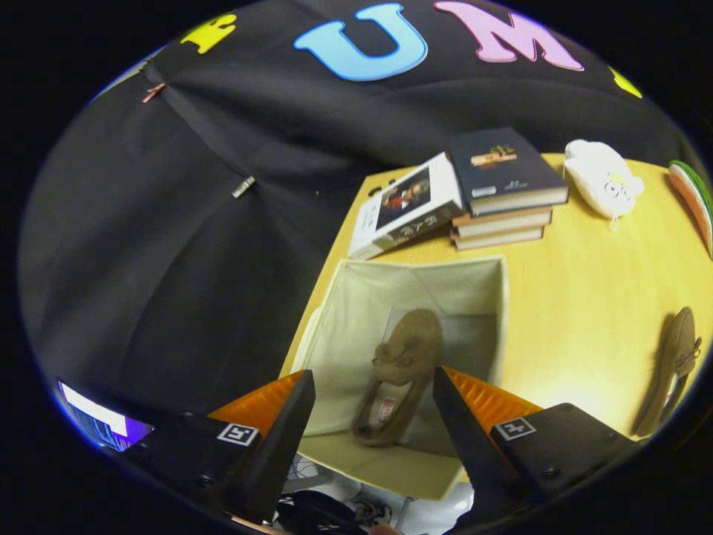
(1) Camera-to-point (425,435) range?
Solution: 26.4 cm.
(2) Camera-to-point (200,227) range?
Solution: 69.7 cm.
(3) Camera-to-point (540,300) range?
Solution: 29.0 cm.
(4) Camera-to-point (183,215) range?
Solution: 65.3 cm.
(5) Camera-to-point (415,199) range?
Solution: 41.5 cm.
